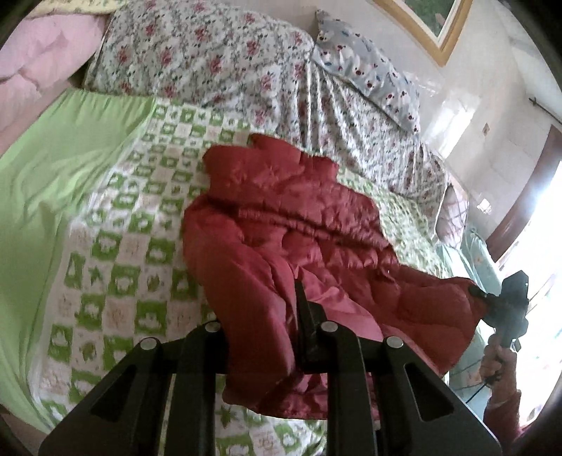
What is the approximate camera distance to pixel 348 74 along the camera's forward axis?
0.524 metres

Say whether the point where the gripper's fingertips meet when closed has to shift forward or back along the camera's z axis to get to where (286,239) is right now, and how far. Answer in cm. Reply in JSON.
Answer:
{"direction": "forward", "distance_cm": 22.8}

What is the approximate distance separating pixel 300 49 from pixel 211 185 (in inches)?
18.29

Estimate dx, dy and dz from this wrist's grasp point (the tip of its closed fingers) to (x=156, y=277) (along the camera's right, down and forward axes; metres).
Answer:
(-0.146, 0.026, 0.115)

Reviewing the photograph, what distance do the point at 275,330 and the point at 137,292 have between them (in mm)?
224

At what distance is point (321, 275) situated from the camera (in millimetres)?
344

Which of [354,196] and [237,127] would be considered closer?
[354,196]

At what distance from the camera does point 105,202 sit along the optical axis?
27.0 cm

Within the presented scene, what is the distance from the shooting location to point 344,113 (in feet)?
2.023

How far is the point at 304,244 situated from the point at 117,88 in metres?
0.658

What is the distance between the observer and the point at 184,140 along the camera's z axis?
483mm

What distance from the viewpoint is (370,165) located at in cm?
76.5

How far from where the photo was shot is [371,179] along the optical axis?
0.796 meters

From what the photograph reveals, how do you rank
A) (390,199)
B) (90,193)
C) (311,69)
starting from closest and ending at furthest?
1. (90,193)
2. (311,69)
3. (390,199)

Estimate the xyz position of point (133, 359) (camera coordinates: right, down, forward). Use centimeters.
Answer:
(-4.8, 4.6, 5.5)

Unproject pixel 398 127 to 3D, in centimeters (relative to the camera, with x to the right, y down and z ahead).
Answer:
(53.3, -42.5, 71.5)

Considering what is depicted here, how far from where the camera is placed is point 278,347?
0.070m

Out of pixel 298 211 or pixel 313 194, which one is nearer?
pixel 298 211

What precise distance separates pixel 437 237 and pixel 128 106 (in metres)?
1.468

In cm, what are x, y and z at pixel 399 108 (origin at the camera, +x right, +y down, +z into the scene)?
(48.3, -45.5, 61.3)

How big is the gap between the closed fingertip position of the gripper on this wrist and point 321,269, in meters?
0.246

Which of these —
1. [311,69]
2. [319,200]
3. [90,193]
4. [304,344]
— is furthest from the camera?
[311,69]

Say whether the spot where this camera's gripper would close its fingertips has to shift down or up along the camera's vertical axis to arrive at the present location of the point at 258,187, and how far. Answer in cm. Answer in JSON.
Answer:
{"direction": "up", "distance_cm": 10.7}

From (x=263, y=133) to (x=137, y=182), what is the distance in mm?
348

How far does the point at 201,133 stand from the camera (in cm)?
51.9

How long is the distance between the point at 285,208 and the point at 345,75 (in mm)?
525

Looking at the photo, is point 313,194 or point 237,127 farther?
point 237,127
